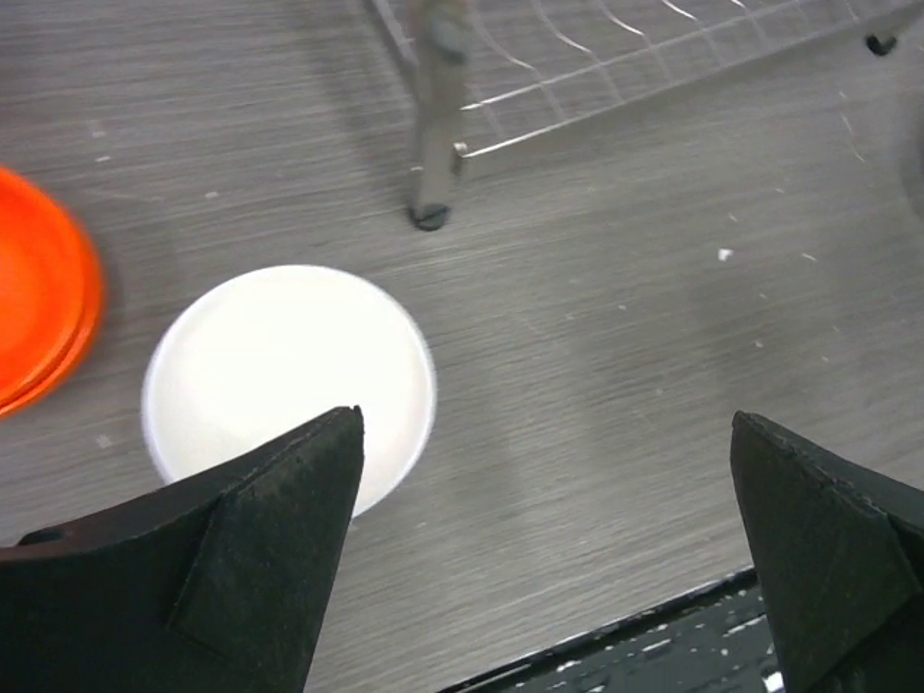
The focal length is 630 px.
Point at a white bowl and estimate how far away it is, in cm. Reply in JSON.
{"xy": [293, 345], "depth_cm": 27.6}
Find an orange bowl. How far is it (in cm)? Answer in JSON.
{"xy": [18, 251], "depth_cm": 27.1}
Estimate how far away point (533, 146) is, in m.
0.315
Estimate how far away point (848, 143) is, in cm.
45.1
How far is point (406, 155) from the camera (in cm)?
36.9
